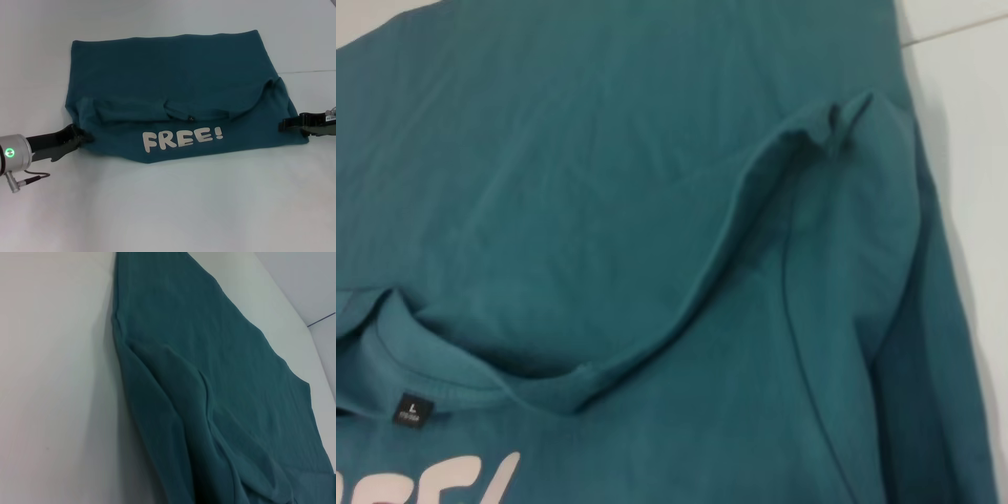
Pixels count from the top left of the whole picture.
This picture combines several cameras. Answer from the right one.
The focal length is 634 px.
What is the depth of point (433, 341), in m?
0.320
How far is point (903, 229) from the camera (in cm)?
24.4
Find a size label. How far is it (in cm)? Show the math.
Position in the image: (413, 408)
Opposite edges: (408, 426), (418, 398)
Size in pixels = √((418 - 408)² + (426 - 398)²) = 30 px
Physical size ≈ 1.4 cm
Depth = focal length · physical size / size in pixels = 634 · 1.4 / 30 = 29.6 cm
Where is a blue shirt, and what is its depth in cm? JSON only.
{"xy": [599, 158], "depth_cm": 34.5}
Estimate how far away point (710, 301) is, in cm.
26.9
